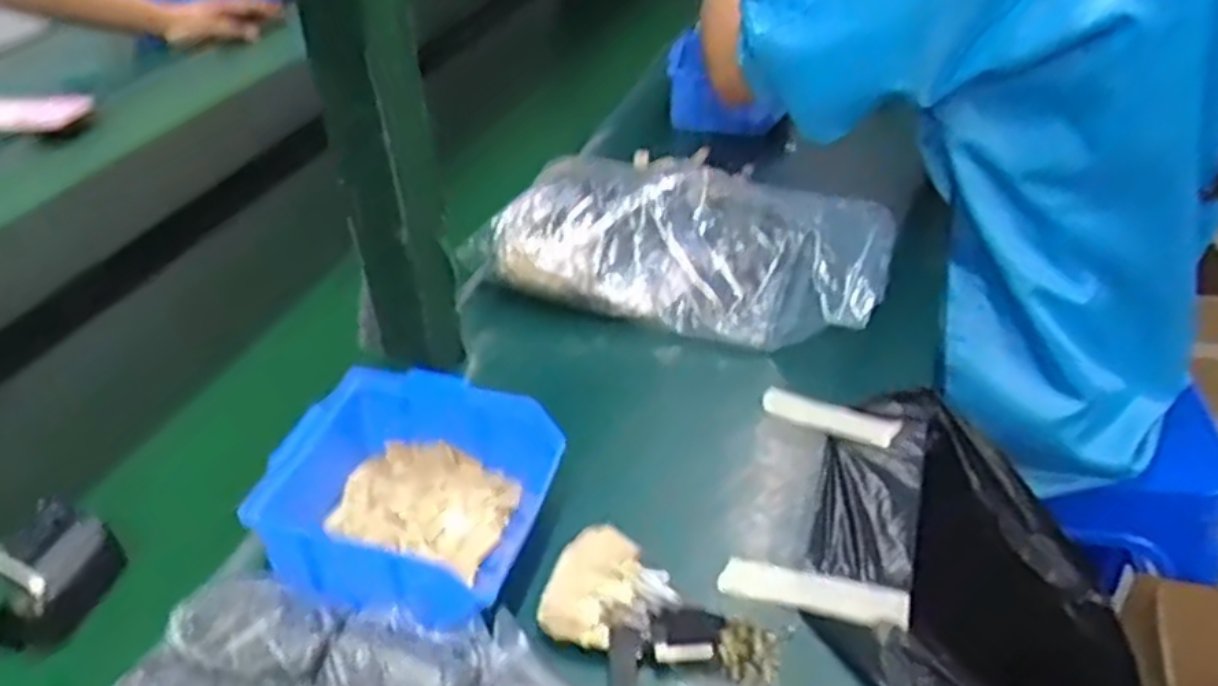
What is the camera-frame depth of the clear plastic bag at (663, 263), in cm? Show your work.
Edge pixels: (504, 208), (886, 291)
True size parallel to the image plane: about 30.5 cm
Size in pixels = sqrt((886 - 504)^2 + (291 - 208)^2) = 391 px
Focal length: about 930 px
Distance = focal length * true size / size in pixels = 930 * 30.5 / 391 = 72.5 cm
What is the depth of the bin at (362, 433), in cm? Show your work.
Edge pixels: (278, 446), (529, 535)
True size parallel to the image plane: about 14.7 cm
Size in pixels = sqrt((529 - 278)^2 + (535 - 446)^2) = 266 px
Distance = focal length * true size / size in pixels = 930 * 14.7 / 266 = 51.4 cm
